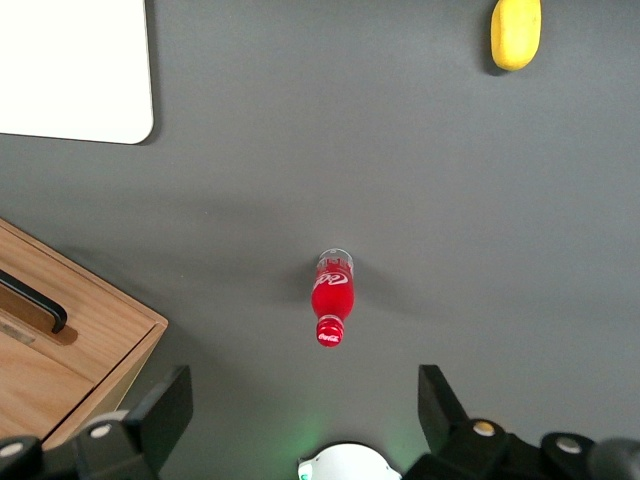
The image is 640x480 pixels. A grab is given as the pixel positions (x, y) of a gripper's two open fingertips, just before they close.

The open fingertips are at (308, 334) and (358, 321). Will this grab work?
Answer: Yes

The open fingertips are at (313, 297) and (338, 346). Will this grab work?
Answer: Yes

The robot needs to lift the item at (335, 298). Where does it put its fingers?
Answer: [[308, 313], [353, 317]]

